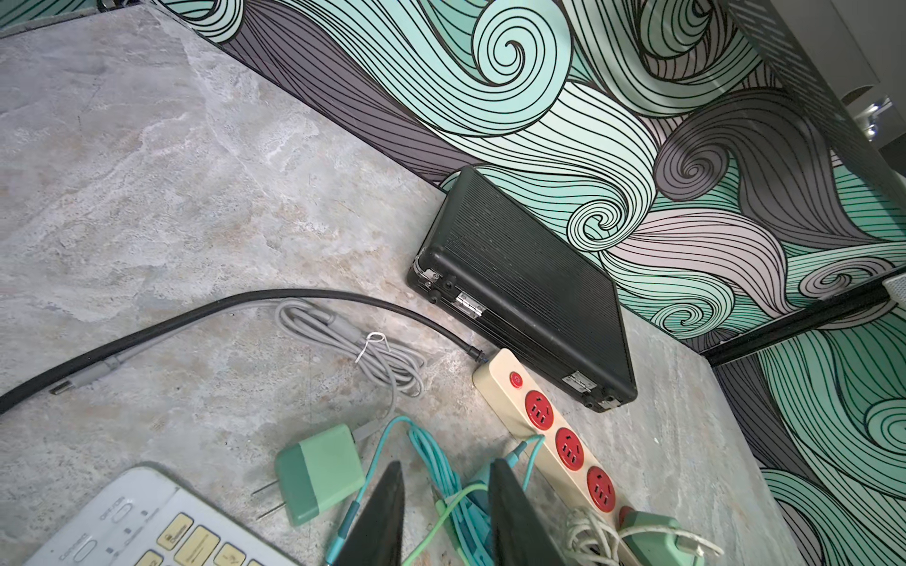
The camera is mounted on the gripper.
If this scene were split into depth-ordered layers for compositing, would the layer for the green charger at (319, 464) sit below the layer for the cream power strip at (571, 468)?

no

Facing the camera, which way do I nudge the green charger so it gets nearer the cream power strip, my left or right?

left

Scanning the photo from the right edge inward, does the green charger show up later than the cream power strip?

yes

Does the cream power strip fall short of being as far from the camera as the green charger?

no

